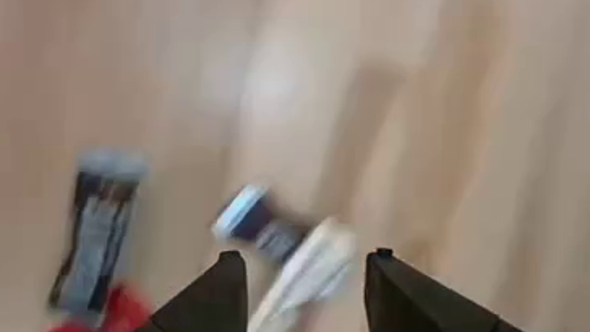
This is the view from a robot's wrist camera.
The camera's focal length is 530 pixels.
What's the depth to the spot at 258,253? (in cm) Leave out the unit.
=> 28
What's the depth to the spot at 59,274? (in cm) Leave out the unit.
=> 25
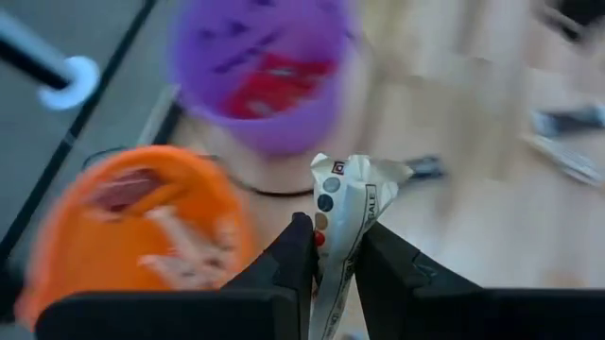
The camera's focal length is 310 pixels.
What's the depth to the spot at 511,205? (in cm) Leave out the unit.
=> 33
What's the depth to the white-wrapped candy located at 345,204? (in cm) Leave out the unit.
=> 8
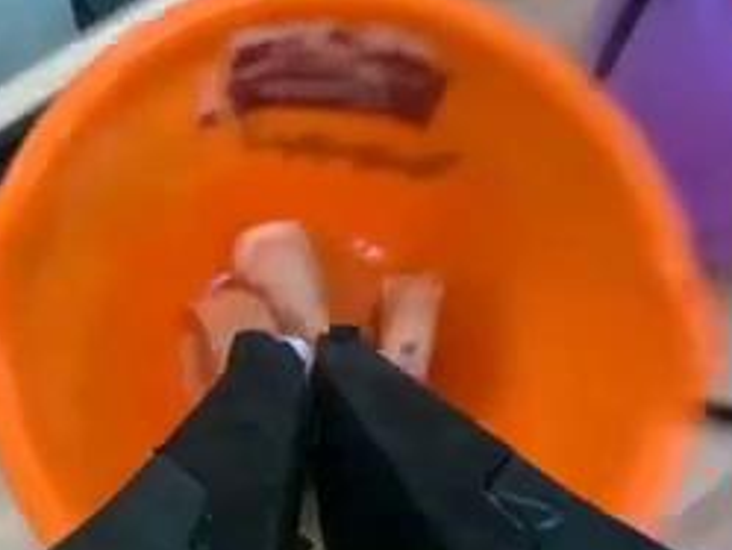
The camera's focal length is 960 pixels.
What's the depth to the small pale candy located at 271,275? (in cm) Leave out the unit.
=> 32
What's the depth to the orange bucket located at 157,260? (in cm) Leave out the unit.
=> 30
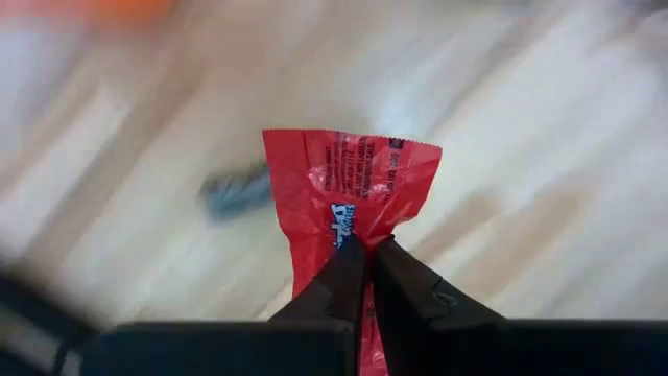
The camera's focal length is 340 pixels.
What's the depth to the red candy located at 350,182? (in cm) Leave out the unit.
=> 10
What's the depth to the spot at 305,119? (in cm) Leave out the unit.
=> 24
